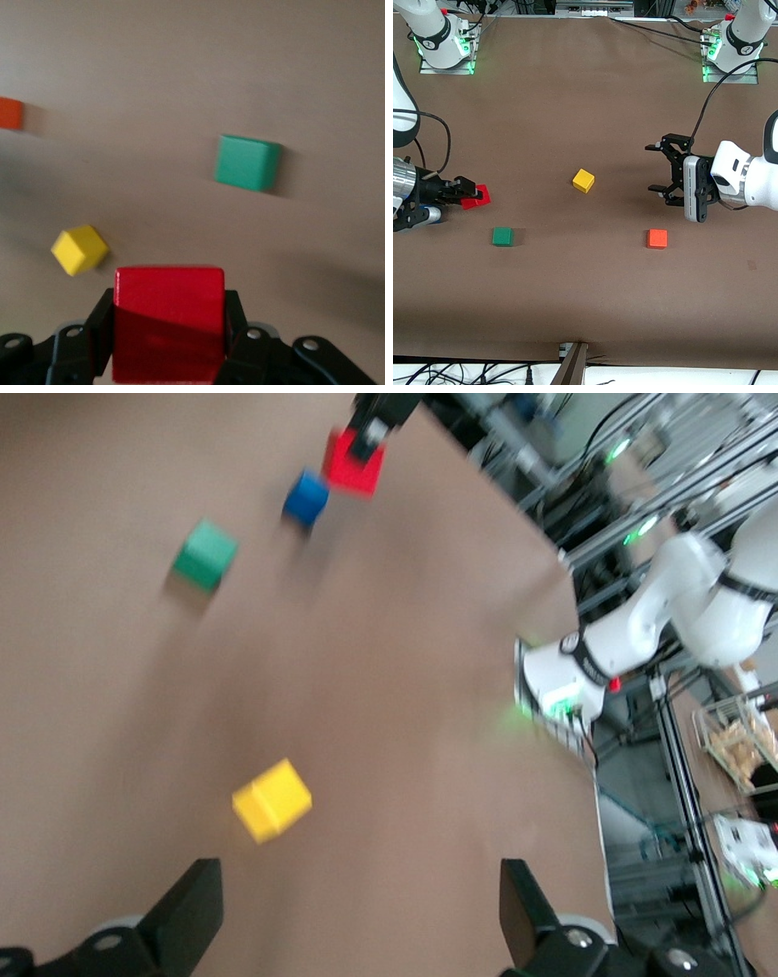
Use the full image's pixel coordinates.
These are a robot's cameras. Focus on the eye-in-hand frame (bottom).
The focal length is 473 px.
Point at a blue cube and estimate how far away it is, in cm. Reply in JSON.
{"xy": [304, 498], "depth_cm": 72.1}
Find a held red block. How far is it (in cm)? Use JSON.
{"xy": [354, 461], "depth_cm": 55.8}
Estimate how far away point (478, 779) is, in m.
0.769
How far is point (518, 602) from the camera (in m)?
1.194
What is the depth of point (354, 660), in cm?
70.2
